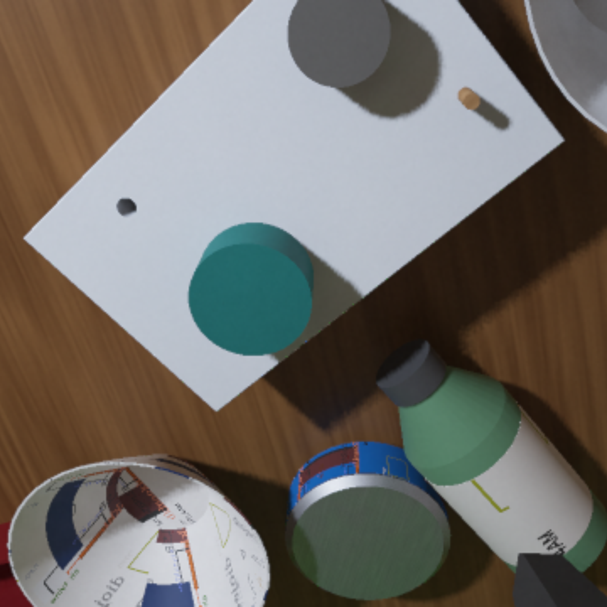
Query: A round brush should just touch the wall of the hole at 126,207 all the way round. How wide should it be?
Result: 0.3 in
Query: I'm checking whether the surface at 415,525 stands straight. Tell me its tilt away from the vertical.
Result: 90 deg
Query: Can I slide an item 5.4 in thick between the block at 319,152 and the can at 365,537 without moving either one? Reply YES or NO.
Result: NO
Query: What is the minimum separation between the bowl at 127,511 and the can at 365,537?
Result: 0.8 in
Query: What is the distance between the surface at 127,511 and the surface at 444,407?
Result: 7.7 in
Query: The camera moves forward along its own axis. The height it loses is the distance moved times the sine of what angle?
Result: 64 deg
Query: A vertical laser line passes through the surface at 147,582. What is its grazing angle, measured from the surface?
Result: 35 deg
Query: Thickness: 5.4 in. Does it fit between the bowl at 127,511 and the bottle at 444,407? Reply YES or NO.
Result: NO
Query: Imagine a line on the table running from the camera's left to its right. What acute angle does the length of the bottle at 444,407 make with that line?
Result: 50 deg
